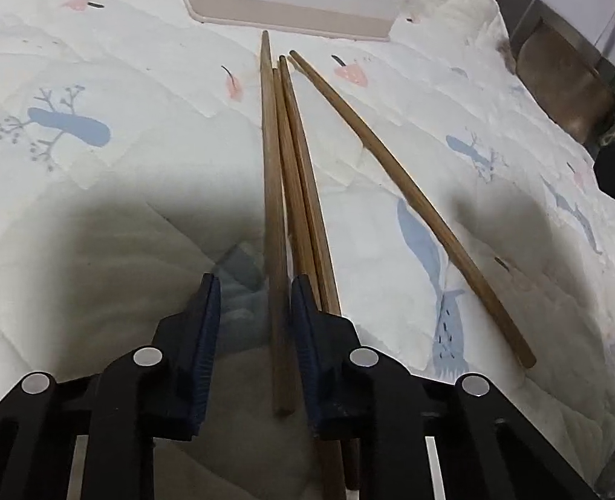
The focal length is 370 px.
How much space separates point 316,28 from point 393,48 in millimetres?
84

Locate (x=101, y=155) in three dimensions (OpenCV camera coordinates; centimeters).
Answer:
(-8.7, -3.9, 13.8)

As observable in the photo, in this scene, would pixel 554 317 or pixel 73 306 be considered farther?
pixel 554 317

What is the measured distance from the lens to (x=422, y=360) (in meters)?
0.144

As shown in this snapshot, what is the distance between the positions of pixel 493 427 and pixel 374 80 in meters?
0.242

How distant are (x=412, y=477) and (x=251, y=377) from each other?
7.4 cm

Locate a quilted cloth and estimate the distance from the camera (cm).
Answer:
(11, 176), 11.5 cm

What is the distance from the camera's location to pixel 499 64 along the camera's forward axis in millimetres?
422

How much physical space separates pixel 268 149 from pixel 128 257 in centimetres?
8.5

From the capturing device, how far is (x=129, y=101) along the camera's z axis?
0.519 feet

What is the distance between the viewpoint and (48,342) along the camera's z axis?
3.78 inches

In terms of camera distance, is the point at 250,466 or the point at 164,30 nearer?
the point at 250,466

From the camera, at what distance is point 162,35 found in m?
0.197

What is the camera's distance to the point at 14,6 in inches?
6.20

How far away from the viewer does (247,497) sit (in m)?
0.097

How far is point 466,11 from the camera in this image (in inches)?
16.31

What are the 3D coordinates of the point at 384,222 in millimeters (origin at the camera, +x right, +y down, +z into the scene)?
(37, -12, 176)

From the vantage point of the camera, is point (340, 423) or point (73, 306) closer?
point (340, 423)
